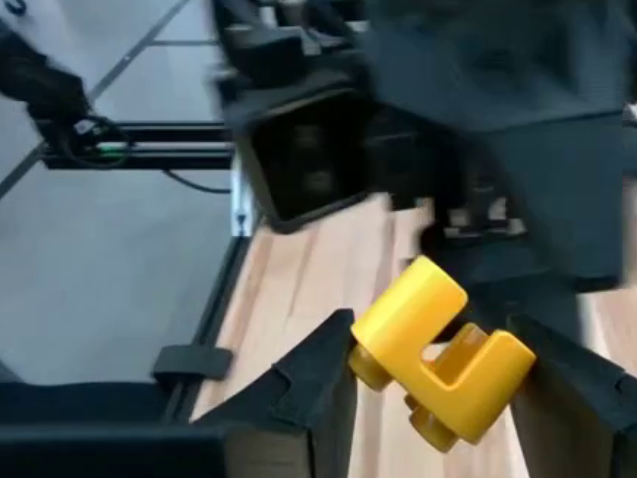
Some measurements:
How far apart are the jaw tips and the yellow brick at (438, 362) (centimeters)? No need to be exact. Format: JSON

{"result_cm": 2}

